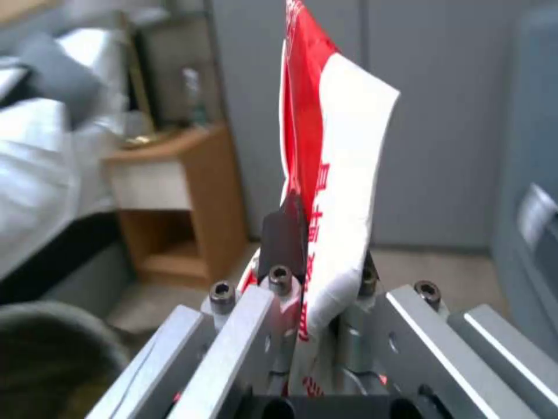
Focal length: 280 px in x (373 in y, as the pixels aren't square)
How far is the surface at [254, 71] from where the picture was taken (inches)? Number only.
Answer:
44.3
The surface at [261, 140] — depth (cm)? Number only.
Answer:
121.1
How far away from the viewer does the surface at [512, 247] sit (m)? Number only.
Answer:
0.769
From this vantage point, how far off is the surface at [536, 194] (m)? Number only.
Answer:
0.641
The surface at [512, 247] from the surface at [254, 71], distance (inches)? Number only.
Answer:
37.1
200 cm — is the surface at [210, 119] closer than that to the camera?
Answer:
Yes.
